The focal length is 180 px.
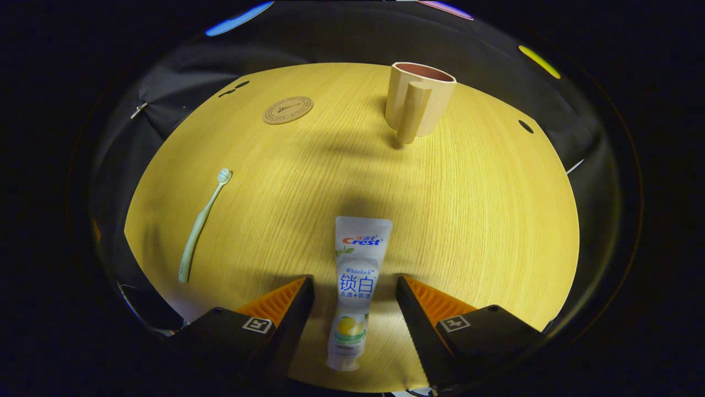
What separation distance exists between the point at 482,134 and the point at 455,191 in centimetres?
16.1

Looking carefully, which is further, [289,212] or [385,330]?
[289,212]

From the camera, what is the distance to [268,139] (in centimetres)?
22.0

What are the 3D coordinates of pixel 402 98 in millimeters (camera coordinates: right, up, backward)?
(56, 136, -164)

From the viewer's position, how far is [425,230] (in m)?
0.159

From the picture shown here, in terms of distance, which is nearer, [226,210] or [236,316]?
[236,316]

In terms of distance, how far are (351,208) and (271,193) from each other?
0.092m

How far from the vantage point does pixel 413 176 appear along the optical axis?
18.5cm

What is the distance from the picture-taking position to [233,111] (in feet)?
0.906

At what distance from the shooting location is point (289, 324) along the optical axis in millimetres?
78

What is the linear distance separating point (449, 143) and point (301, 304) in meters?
0.266

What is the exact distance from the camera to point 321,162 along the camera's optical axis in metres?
0.197

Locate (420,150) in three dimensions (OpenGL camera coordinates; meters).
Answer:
(0.084, 0.075, -0.201)

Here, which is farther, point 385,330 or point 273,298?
point 385,330

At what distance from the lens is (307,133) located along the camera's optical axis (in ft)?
0.720

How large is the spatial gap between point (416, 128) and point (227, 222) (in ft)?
0.789

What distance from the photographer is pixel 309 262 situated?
0.151 meters

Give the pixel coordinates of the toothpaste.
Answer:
[355,289]

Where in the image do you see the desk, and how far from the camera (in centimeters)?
(468, 220), 16.0 centimeters
